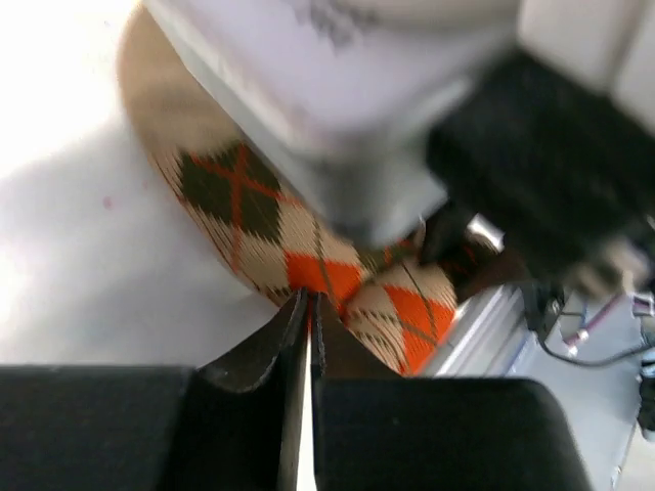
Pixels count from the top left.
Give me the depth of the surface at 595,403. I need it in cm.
In camera coordinates, the surface at 595,403 has a depth of 51.0cm.

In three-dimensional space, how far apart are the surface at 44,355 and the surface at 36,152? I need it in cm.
The real-world distance between the surface at 44,355 and the surface at 36,152 is approximately 5.5cm.

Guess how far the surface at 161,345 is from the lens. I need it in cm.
The camera is separated from the surface at 161,345 by 13.0cm.

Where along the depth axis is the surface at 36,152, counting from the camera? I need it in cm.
From the viewpoint of this photo, the surface at 36,152 is 10.4cm away.

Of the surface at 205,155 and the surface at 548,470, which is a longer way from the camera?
Between the surface at 205,155 and the surface at 548,470, the more distant from the lens is the surface at 205,155.

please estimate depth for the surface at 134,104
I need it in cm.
The distance between the lens and the surface at 134,104 is 11.7cm.

